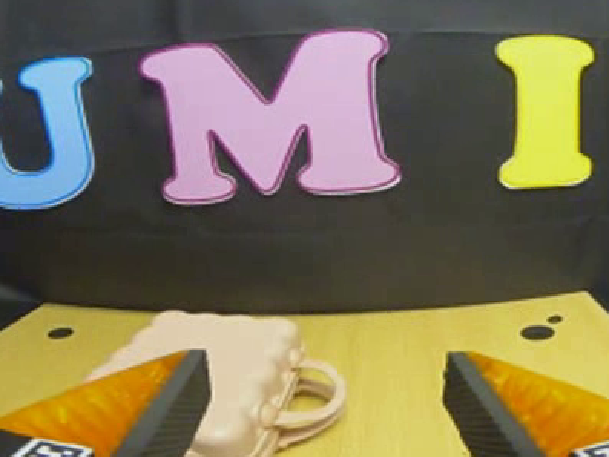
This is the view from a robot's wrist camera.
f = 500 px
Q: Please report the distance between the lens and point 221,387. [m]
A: Somewhere near 0.499m.
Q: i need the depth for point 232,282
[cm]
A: Depth: 83.6cm.
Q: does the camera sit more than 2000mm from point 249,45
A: no
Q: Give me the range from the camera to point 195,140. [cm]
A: Roughly 71.3cm from the viewpoint.
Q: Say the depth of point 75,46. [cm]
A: Point 75,46 sits about 66.7cm away.
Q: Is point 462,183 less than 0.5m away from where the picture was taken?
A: no
